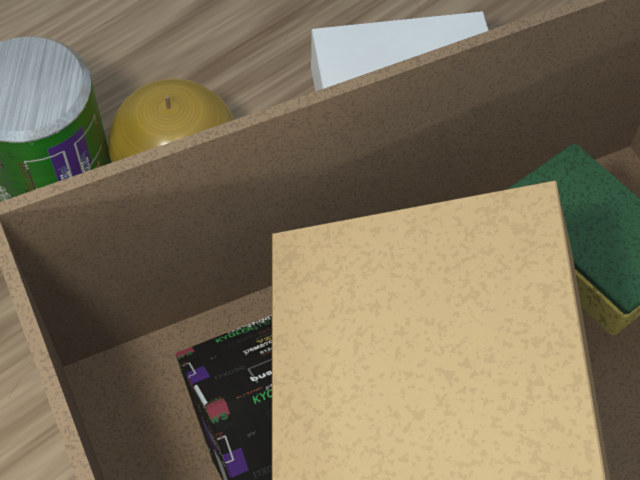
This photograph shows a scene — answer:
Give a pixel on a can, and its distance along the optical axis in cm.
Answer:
[46,116], 62.0 cm

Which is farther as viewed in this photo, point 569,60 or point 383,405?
point 569,60

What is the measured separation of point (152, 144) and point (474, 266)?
227 millimetres

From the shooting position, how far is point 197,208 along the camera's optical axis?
1.918ft

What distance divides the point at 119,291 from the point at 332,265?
0.440 feet

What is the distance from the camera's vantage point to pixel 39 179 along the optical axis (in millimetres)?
649

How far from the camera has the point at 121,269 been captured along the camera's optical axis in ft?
1.973

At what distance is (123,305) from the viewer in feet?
2.077

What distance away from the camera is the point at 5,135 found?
61.6 centimetres

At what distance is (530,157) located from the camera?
69.9 cm

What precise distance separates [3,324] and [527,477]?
0.347 meters

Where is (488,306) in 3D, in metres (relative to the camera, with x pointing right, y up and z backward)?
(0.076, -0.030, -0.515)

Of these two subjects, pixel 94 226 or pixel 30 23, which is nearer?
pixel 94 226

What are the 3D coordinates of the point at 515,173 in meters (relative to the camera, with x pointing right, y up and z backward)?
(0.121, 0.041, -0.708)

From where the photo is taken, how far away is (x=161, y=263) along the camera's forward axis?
0.614m

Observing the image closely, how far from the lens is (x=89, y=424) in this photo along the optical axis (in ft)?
2.112

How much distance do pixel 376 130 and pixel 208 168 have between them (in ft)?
0.312

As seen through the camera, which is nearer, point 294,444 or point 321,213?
point 294,444
